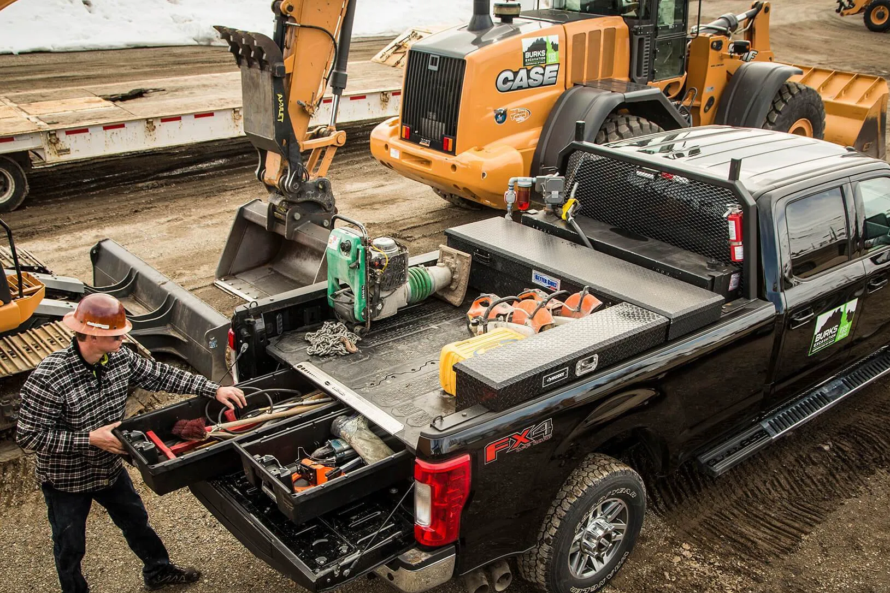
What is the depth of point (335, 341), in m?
4.727
